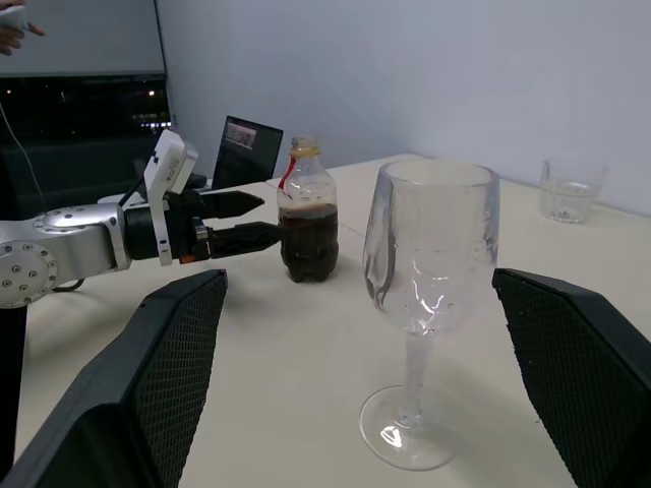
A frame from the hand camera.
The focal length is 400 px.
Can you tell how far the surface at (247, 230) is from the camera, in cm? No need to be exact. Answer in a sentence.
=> Along the camera's viewing axis, the surface at (247, 230) is 38 cm out.
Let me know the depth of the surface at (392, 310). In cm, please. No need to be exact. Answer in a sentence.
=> From where the picture was taken, the surface at (392, 310) is about 21 cm away.
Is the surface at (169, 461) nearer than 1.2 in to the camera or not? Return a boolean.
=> False
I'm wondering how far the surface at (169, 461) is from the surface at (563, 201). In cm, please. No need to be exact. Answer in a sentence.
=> The direct distance between the surface at (563, 201) and the surface at (169, 461) works out to 64 cm.
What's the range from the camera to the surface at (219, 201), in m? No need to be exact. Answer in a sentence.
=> Relative to the camera, the surface at (219, 201) sits at a depth of 0.43 m.
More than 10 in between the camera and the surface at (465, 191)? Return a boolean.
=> False
